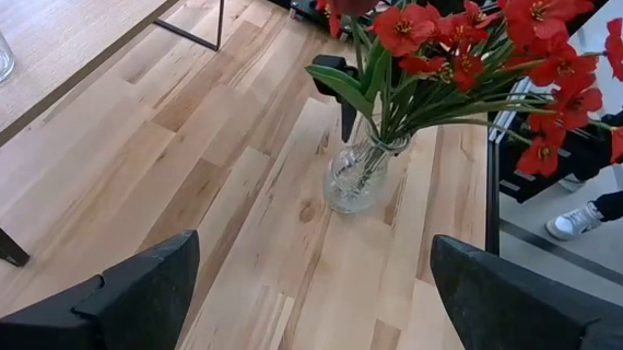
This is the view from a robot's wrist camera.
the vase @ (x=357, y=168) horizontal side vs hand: Right.
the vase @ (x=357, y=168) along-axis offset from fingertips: 314 mm.
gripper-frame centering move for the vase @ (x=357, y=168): 72 mm to the right, 67 mm down.
